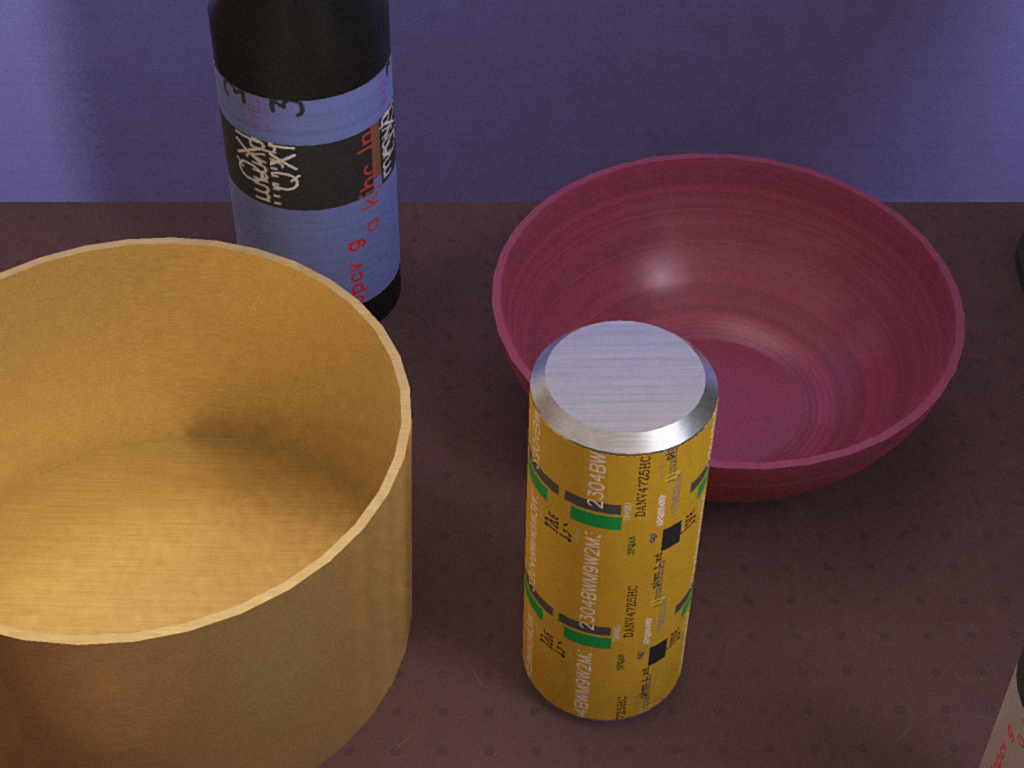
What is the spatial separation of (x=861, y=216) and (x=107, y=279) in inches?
11.24

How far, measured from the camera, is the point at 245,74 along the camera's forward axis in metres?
0.603

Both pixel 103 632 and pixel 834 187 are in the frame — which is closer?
pixel 103 632

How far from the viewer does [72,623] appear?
1.905 ft

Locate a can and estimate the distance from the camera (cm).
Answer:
(614, 515), 48.5 cm

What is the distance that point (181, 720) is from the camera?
19.47 inches

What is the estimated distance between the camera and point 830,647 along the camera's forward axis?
58.2 centimetres

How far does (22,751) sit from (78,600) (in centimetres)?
8.5

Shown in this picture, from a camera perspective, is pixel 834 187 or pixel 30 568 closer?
pixel 30 568

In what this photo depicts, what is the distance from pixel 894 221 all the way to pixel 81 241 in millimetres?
335

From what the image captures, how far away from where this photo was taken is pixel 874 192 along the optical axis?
1.018m

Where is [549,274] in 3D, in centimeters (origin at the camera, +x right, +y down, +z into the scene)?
(1.4, -4.2, 66.5)

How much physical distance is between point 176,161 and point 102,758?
0.550m

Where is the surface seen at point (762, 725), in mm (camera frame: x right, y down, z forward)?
(81, 111, 560)

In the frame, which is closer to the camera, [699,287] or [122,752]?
[122,752]

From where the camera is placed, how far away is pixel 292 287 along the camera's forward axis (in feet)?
1.901

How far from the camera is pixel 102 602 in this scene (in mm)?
587

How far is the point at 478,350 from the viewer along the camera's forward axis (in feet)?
2.243
